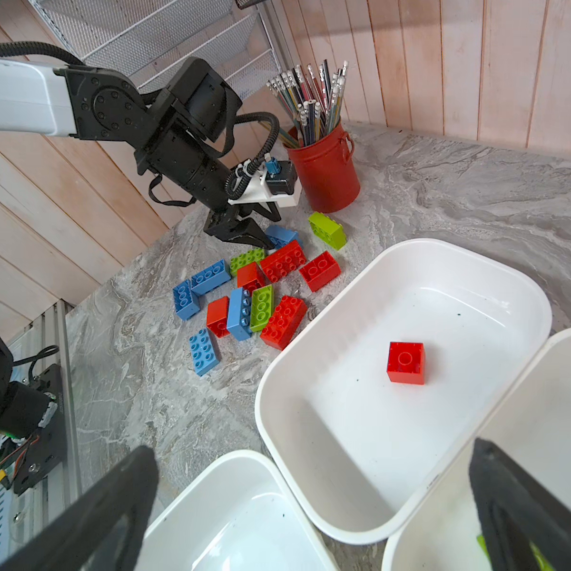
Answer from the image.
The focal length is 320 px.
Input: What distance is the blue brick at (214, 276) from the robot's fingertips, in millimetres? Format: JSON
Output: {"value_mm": 450}
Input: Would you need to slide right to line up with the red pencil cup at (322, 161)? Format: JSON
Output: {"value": true}
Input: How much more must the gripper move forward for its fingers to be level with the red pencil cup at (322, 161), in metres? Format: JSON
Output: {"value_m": 0.434}
